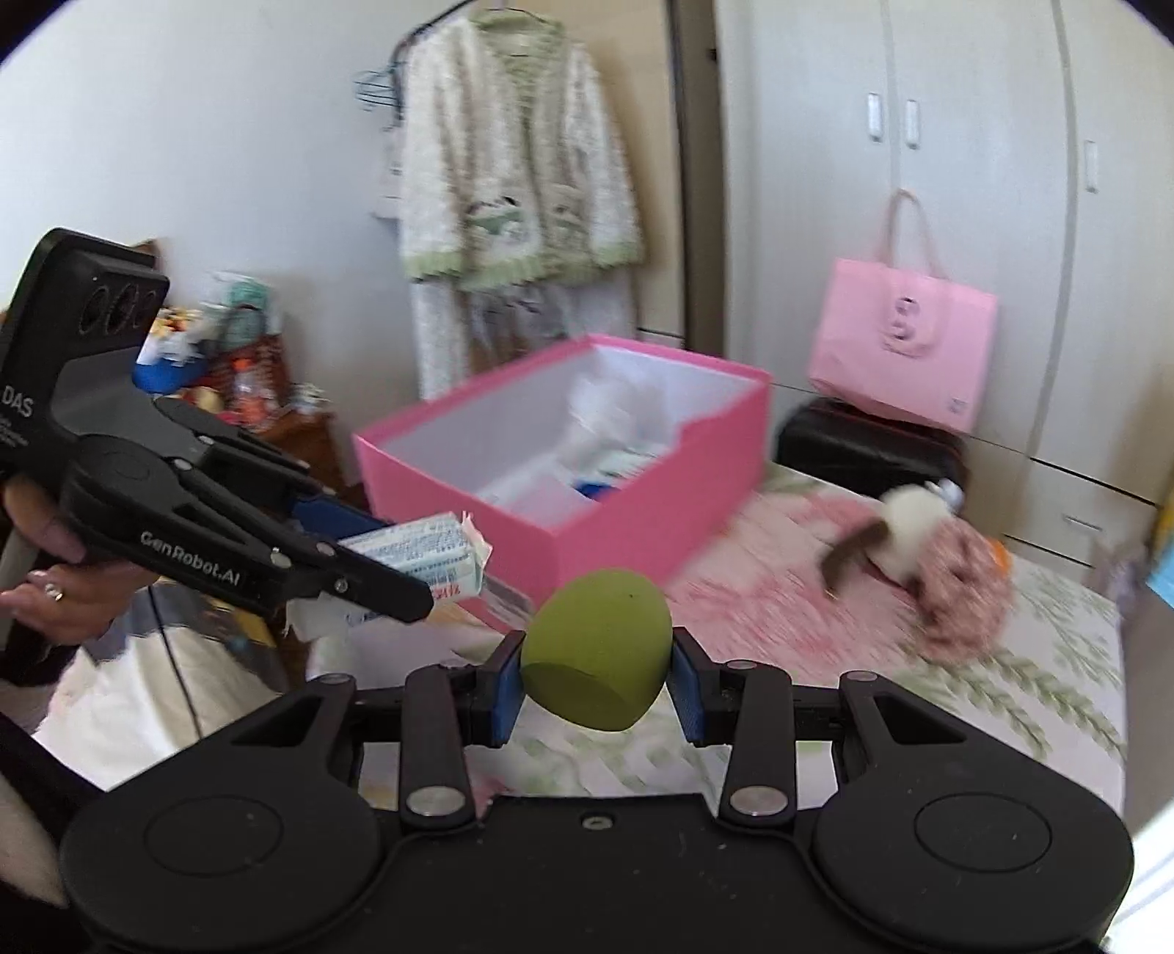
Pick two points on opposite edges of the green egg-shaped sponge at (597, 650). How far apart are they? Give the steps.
True span: about 4.0 cm
Edges: (571, 721), (627, 570)
Span in pixels = sqrt((627 - 571)^2 + (721 - 570)^2) = 161 px
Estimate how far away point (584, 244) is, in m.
1.14
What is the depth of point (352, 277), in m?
1.39
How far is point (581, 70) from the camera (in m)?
0.92
